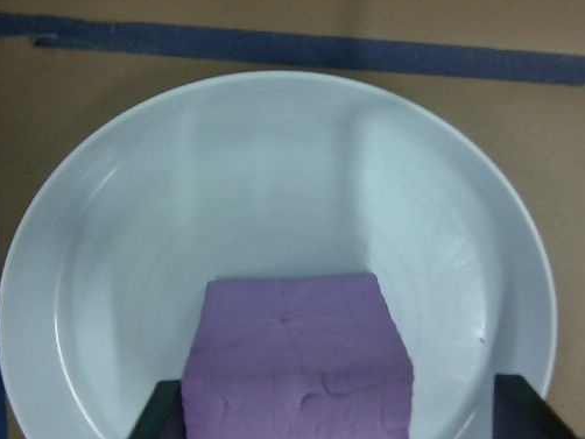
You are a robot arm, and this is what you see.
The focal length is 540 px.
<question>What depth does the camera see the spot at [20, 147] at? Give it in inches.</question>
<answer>7.5 inches or so.</answer>
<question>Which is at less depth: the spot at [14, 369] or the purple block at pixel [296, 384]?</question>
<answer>The purple block at pixel [296, 384] is closest.</answer>
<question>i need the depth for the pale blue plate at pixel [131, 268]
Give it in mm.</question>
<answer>The camera is 199 millimetres from the pale blue plate at pixel [131, 268].</answer>
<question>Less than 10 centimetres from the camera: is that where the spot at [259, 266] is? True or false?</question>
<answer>False</answer>
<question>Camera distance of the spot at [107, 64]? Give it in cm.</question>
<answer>Estimated at 18.3 centimetres.</answer>
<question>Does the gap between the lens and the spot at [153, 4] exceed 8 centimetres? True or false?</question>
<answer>True</answer>
